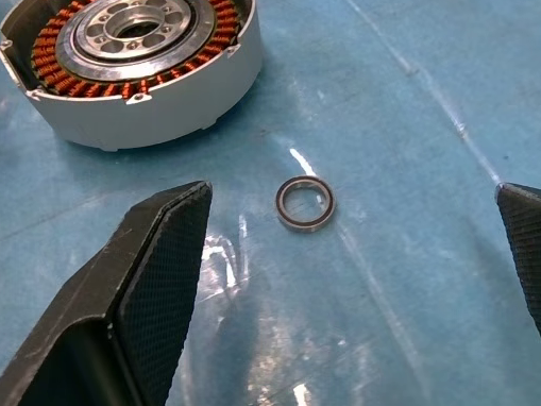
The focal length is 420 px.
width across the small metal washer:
2.0 centimeters.
